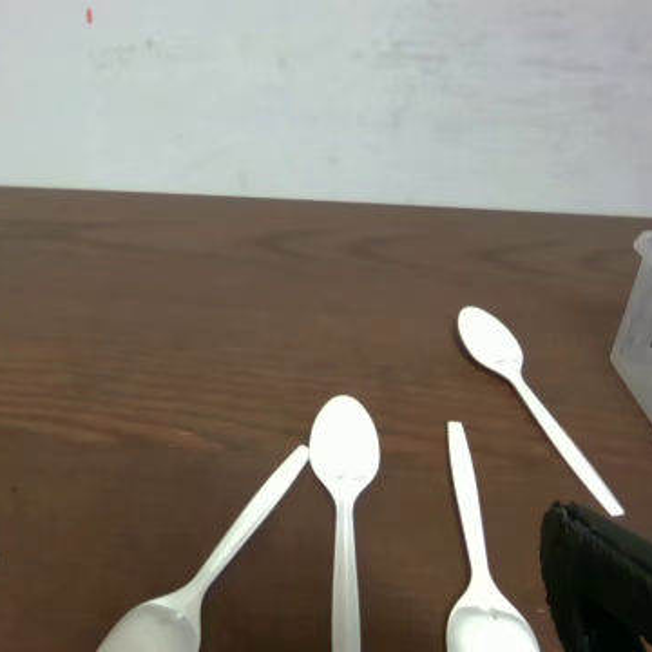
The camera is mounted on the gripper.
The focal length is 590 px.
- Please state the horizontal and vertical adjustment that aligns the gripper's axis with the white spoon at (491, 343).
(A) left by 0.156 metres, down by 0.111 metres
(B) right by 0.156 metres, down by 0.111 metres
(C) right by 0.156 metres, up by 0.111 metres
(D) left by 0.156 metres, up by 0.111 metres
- (B) right by 0.156 metres, down by 0.111 metres
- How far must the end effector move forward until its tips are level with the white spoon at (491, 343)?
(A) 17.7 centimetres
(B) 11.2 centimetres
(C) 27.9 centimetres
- (C) 27.9 centimetres
